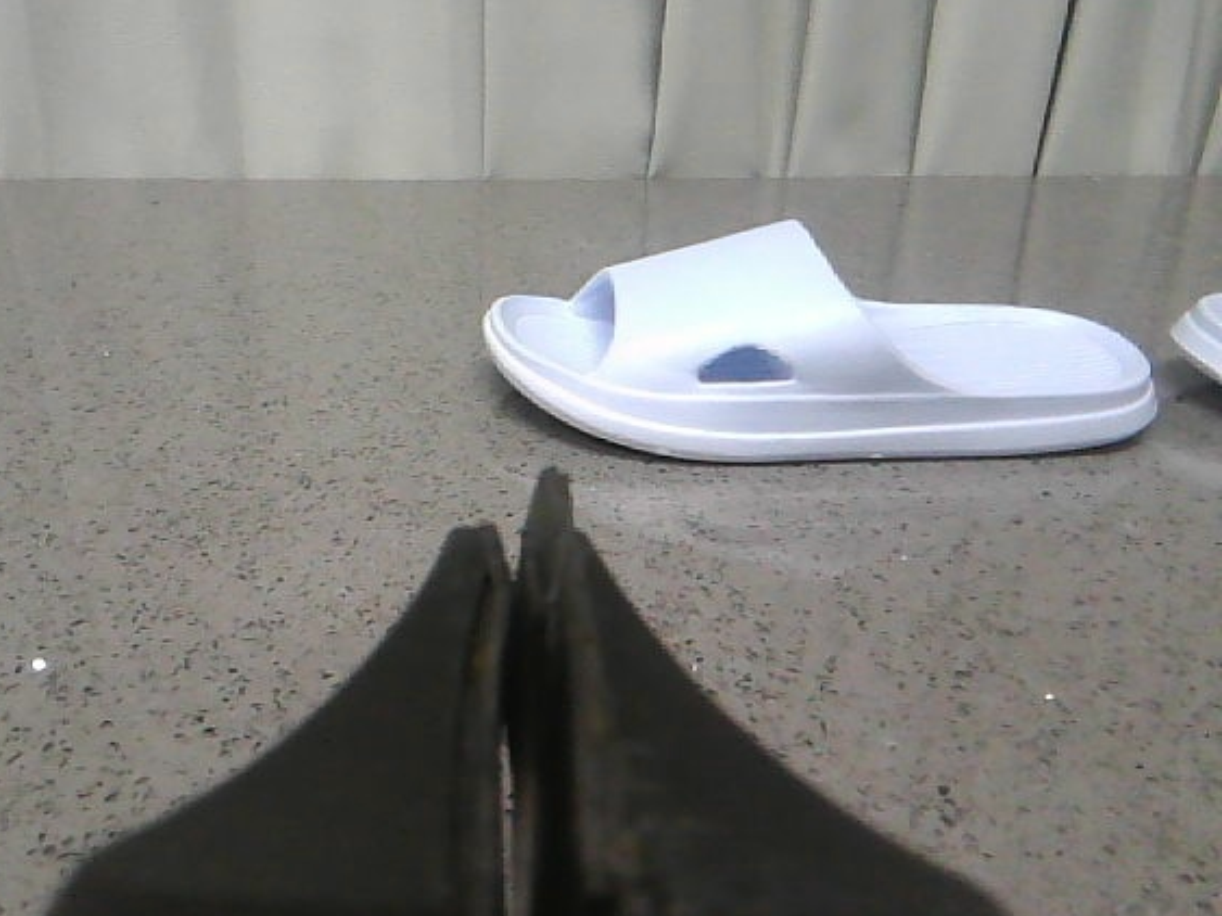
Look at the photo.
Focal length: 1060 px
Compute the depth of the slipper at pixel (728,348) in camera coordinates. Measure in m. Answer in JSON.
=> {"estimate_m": 0.350}
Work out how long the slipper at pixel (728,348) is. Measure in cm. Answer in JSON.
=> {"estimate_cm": 22.7}
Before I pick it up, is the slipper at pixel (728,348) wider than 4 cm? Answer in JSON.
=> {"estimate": true}
